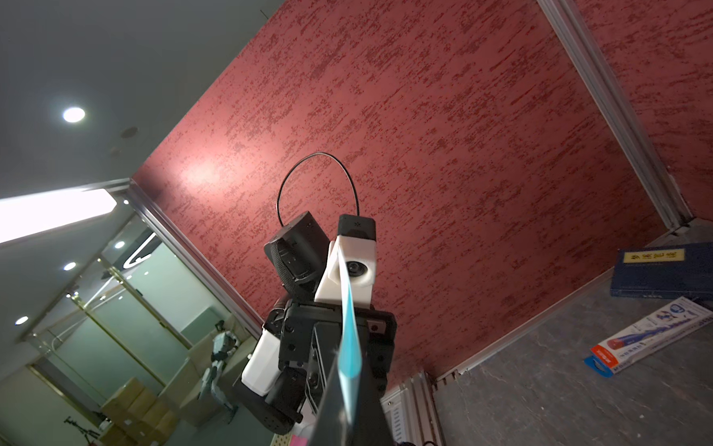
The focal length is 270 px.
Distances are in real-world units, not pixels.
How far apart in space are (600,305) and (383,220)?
51.4 cm

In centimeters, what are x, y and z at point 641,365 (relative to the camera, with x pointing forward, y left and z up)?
(49.9, -50.6, -23.5)

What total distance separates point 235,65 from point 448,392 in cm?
93.1

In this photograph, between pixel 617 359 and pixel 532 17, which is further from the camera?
pixel 532 17

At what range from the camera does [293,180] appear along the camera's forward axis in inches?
27.05

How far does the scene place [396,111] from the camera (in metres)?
0.635

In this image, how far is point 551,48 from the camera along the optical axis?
1.935ft

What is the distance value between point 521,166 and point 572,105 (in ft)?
0.518

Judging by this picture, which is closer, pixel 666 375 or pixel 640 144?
pixel 666 375

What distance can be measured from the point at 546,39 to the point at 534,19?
4.9 centimetres

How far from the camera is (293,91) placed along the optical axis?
2.073 ft

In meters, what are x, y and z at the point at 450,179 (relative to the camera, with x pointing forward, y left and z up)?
(0.673, -0.233, 0.103)

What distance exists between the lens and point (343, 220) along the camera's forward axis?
0.213m

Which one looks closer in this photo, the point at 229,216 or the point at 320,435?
the point at 320,435

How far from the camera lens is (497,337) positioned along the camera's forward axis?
78.7cm

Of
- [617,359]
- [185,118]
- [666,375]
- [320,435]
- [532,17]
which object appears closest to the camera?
[320,435]

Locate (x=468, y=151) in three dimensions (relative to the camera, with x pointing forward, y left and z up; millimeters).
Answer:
(654, -270, 163)

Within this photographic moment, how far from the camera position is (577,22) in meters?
0.549

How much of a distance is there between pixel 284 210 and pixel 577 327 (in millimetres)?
735

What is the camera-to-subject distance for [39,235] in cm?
46.9

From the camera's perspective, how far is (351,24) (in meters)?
0.591

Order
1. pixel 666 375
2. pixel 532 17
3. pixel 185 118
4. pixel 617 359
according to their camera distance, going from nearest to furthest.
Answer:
1. pixel 666 375
2. pixel 617 359
3. pixel 532 17
4. pixel 185 118

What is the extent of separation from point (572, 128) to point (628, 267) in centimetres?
32.0
